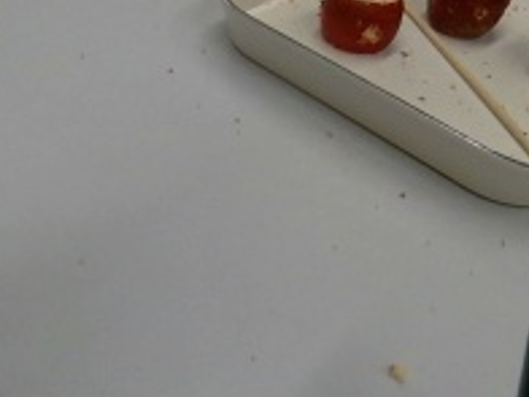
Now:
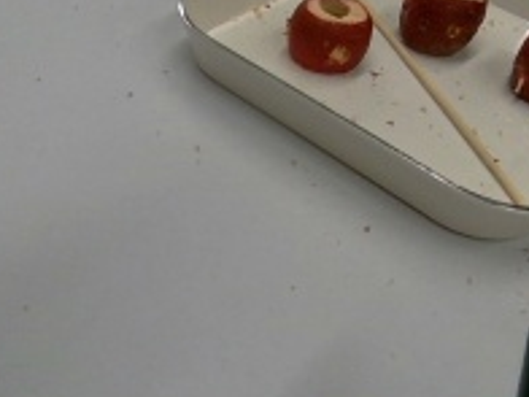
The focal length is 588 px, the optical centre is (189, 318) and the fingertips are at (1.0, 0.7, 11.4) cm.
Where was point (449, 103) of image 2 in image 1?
[478, 81]
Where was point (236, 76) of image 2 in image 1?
[274, 53]
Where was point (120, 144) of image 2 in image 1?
[162, 116]
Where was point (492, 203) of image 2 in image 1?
[527, 167]
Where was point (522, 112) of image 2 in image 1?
out of view
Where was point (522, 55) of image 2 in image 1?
out of view
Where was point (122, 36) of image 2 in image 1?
[161, 18]
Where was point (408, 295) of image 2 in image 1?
[444, 256]
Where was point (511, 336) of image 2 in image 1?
out of view
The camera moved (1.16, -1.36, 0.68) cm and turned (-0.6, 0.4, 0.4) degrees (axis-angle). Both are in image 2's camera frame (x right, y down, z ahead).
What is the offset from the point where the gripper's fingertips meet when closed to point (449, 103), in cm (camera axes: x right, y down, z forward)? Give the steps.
Same point in image 1: (478, 81)
Lens distortion: small
With the camera's turn undone = (478, 81) rotated by (0.6, -0.4, -0.4) degrees = (472, 73)
Shift in y = 73 - 103 = -30 px
Pixels from centre = 73 - 318 = -245 px
Depth = (focal length · move down - pixels from centre · move ahead) / shift = (588 · (-1.36) - (-245) · 0.68) / (-30) = (-799.68 - (-166.6)) / (-30) = -633.08 / (-30) = 21.1 cm
Right of the camera = (x - centre x) · depth / focal length = (449 - 189) · 21.1 / 588 = 9.3 cm
Down from the camera = (y - centre y) · depth / focal length = (103 - 318) · 21.1 / 588 = -7.7 cm
Offset = (right, down, depth) - fingertips = (9.3, -7.7, 21.1) - (1.0, 0.7, 11.4) = (8.3, -8.4, 9.7) cm
Between the fingers? no
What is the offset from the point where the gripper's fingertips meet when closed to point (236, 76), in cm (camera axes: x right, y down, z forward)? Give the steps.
Same point in image 1: (274, 53)
Lens distortion: small
With the camera's turn undone = (274, 53) rotated by (0.6, -0.4, -0.4) degrees = (268, 45)
Shift in x = 268 - 236 = 32 px
Pixels from centre = 268 - 189 = 79 px
Depth = (focal length · move right - pixels from centre · move ahead) / shift = (588 · 1.16 - 79 · 0.68) / 32 = (682.08 - 53.72) / 32 = 628.36 / 32 = 19.6 cm
Right of the camera = (x - centre x) · depth / focal length = (236 - 189) · 19.6 / 588 = 1.6 cm
Down from the camera = (y - centre y) · depth / focal length = (76 - 318) · 19.6 / 588 = -8.1 cm
Offset = (right, down, depth) - fingertips = (1.6, -8.1, 19.6) - (1.0, 0.7, 11.4) = (0.6, -8.8, 8.2) cm
Between the fingers? no
